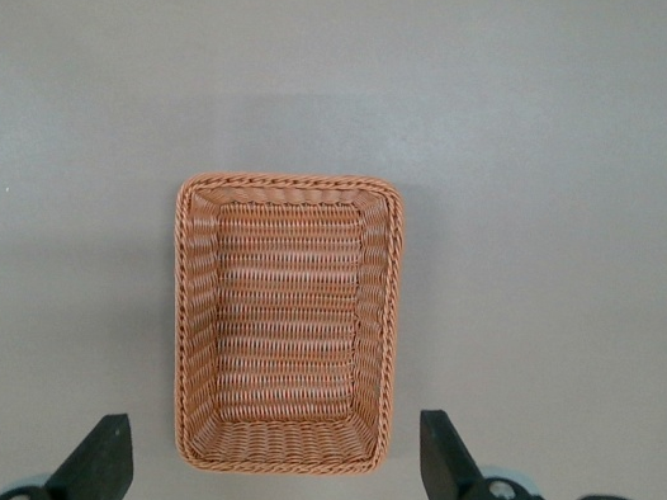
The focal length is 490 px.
Is the basket seen at (287,259) on the gripper's line, within 0.029 m? True or false?
true
Where along the depth axis is the basket seen at (287,259), counting from the camera?
The photo places the basket seen at (287,259) at a depth of 0.585 m.
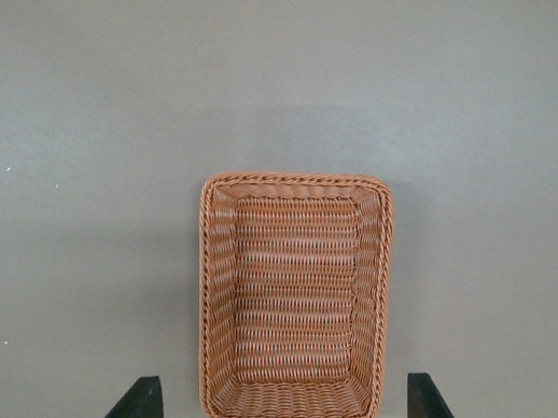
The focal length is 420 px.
Where along the depth axis is the basket seen at (296,245), counting from the camera?
The photo places the basket seen at (296,245) at a depth of 0.585 m.
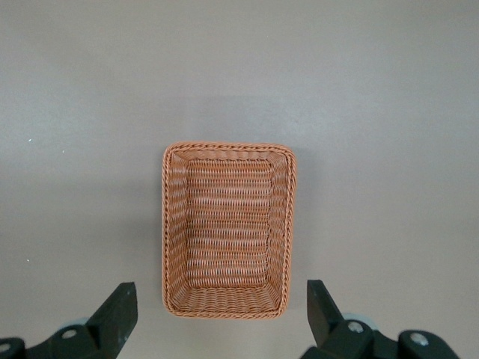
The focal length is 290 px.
Where along the depth axis is the basket seen at (228,192), counting from the camera?
The photo places the basket seen at (228,192) at a depth of 0.587 m.
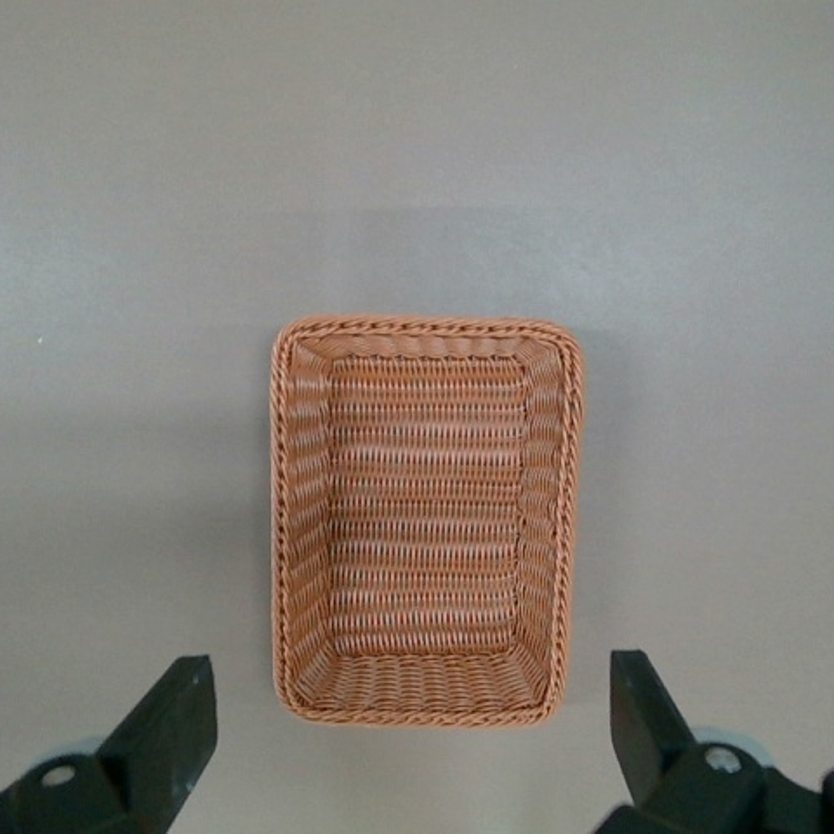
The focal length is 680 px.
Where along the depth axis is the basket seen at (424,433), counting from the camera?
The photo places the basket seen at (424,433) at a depth of 0.585 m.
